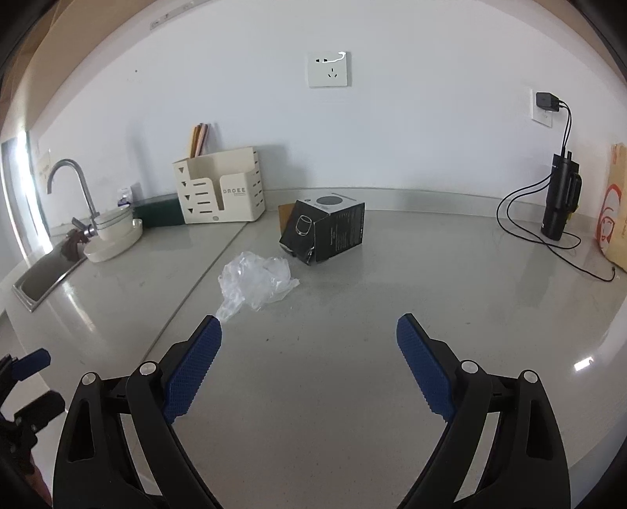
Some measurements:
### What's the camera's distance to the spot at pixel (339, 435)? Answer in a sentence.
The spot at pixel (339, 435) appears at a camera distance of 5 in.

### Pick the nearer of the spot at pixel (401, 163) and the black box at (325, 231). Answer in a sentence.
Of the spot at pixel (401, 163) and the black box at (325, 231), the shallower in depth is the black box at (325, 231).

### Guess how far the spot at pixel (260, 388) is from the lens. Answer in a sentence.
The camera depth at the spot at pixel (260, 388) is 7 in.

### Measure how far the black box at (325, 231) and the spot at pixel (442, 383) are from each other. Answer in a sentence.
From the black box at (325, 231) to the spot at pixel (442, 383) it is 11 in.

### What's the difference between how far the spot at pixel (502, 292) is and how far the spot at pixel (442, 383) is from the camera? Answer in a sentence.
Relative to the camera, the spot at pixel (502, 292) is deeper than the spot at pixel (442, 383) by 7 in.

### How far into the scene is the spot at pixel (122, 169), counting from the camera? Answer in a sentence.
From the viewpoint of this photo, the spot at pixel (122, 169) is 21 in away.

